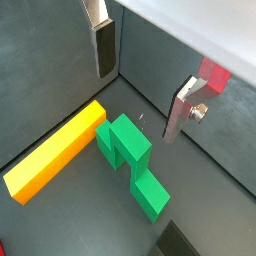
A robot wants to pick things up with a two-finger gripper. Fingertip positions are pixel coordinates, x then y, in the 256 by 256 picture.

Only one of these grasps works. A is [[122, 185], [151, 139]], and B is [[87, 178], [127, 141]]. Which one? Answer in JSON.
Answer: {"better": "A", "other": "finger_hits_object"}

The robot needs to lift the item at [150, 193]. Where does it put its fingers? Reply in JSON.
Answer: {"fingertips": [[117, 178], [148, 136]]}

